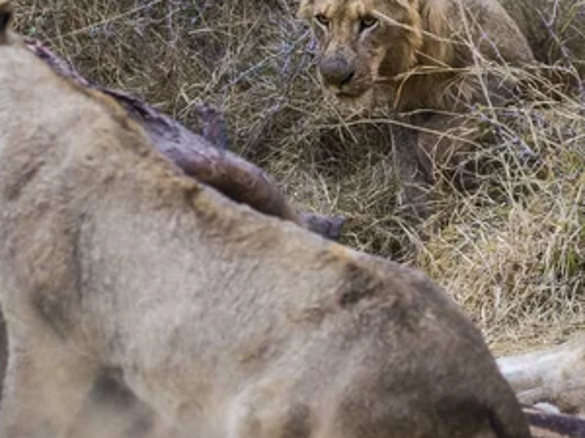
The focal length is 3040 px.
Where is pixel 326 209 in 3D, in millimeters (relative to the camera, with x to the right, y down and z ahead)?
(147, -42, 13119)

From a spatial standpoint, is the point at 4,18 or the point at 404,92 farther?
the point at 404,92

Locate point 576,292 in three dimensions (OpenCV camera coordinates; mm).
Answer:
(1047, 273, 11233)

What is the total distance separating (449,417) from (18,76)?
6.49ft

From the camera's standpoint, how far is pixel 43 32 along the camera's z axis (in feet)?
46.9

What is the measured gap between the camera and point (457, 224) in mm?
12154

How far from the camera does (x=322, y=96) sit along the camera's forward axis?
45.7ft

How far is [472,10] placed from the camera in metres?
13.5

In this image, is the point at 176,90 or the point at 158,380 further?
the point at 176,90

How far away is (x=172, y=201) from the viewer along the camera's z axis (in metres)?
6.84

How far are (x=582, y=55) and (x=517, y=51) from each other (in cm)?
59

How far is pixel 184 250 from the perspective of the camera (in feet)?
21.9

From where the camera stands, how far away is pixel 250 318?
6.32 metres

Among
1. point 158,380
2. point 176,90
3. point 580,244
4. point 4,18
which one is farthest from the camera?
point 176,90

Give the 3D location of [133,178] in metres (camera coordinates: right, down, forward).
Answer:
(-0.36, -0.09, 6.99)

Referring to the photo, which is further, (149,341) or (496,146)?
(496,146)

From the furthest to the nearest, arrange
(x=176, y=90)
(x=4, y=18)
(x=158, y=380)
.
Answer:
1. (x=176, y=90)
2. (x=4, y=18)
3. (x=158, y=380)

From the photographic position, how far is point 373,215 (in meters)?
12.9

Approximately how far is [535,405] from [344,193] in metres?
4.37

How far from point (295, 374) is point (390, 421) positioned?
232mm

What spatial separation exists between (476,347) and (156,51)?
8.17m

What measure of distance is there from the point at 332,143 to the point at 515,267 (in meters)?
2.70

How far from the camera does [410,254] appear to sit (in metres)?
12.4
